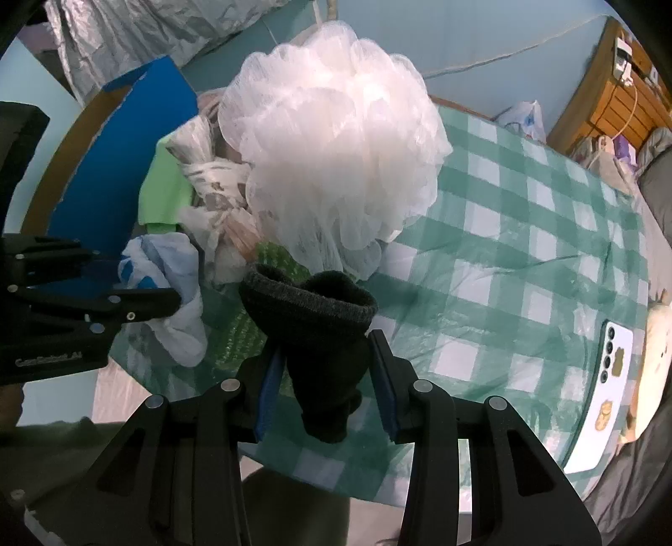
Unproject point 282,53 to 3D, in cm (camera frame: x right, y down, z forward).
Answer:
(-2.4, -12.4, 10.7)

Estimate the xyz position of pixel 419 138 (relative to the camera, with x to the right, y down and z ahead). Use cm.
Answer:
(4.3, -6.1, 10.2)

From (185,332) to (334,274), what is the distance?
0.325ft

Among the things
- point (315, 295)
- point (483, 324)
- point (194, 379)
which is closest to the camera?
point (315, 295)

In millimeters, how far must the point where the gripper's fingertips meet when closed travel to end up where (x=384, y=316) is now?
68

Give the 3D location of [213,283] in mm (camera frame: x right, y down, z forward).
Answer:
(-87, 9, 189)

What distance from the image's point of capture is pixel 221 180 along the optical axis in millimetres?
175

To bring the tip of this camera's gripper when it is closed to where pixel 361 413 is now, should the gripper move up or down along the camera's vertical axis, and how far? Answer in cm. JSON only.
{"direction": "down", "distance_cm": 6.6}

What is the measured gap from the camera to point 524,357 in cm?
15.4

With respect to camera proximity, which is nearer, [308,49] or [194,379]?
[308,49]

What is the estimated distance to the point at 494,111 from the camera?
2.824 ft

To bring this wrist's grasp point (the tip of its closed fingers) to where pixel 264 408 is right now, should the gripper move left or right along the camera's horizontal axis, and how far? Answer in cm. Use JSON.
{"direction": "left", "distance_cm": 2.0}

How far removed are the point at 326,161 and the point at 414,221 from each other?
11.2cm

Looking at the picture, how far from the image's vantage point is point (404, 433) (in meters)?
0.061

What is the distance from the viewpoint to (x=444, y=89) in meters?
0.910

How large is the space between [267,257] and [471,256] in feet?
0.516

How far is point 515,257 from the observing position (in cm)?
17.5

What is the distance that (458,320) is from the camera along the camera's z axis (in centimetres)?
17.2

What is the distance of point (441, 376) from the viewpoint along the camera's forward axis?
0.540ft

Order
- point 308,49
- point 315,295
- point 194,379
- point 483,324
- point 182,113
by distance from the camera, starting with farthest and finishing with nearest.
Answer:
point 182,113, point 194,379, point 483,324, point 308,49, point 315,295

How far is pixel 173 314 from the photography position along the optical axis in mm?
125

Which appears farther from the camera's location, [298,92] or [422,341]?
[422,341]

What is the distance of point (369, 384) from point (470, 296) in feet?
0.331

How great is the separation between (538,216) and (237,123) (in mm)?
258

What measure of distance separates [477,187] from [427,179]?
0.116 metres

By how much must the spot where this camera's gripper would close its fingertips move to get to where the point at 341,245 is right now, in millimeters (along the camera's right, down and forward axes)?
(8, -51, 14)

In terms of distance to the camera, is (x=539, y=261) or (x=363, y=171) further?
(x=539, y=261)
